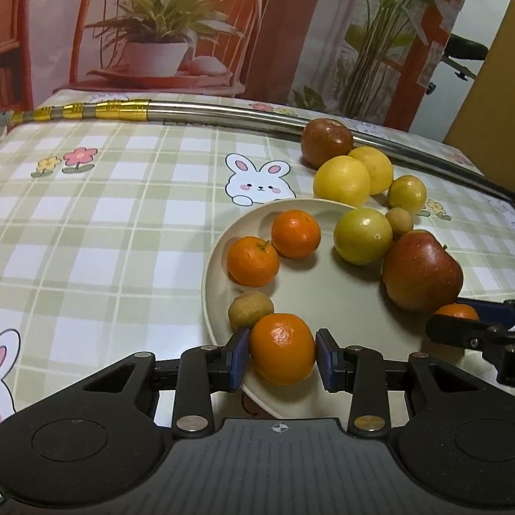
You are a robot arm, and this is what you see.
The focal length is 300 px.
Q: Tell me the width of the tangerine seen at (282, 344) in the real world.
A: about 3.1 centimetres
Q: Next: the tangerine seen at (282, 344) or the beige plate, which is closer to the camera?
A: the tangerine
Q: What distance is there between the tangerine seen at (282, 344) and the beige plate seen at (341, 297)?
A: about 9.9 centimetres
